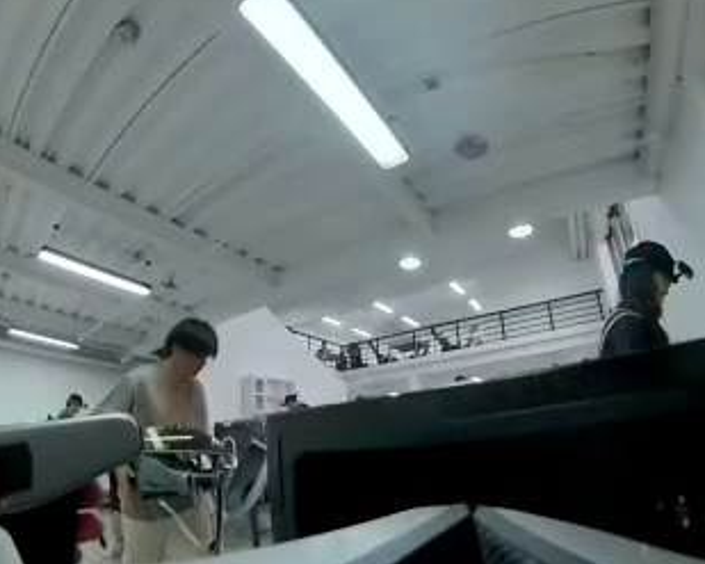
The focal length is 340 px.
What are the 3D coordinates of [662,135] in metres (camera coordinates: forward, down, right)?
(1.615, -1.086, 1.916)

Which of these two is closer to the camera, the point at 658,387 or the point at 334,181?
the point at 658,387

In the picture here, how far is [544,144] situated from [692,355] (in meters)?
2.577

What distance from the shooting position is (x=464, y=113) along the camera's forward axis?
203.4 cm

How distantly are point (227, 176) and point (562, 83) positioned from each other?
7.785 ft

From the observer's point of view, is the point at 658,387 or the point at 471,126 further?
the point at 471,126

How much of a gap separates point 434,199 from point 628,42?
1.826 meters

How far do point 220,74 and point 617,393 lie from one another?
234.4 centimetres

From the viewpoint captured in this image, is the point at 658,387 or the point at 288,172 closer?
the point at 658,387

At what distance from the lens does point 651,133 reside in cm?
168.9

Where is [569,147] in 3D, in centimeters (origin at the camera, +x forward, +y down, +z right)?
(212.8, -105.2, 148.6)

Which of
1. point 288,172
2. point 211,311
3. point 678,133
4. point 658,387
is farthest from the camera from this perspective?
point 211,311

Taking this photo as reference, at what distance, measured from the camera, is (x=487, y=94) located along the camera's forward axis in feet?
6.181

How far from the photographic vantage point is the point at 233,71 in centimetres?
190.0

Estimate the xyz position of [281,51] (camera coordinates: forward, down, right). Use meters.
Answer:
(1.447, -0.985, -0.352)

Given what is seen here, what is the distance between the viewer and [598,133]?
195.2cm

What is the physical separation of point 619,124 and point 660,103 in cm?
38.4

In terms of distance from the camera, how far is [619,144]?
199.7 cm

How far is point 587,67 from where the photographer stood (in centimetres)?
155.9

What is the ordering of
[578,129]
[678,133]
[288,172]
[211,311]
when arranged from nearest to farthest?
[678,133] < [578,129] < [288,172] < [211,311]

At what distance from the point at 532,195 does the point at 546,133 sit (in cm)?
58.4

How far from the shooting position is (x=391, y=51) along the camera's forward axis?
1739mm

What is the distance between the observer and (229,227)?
329.2cm
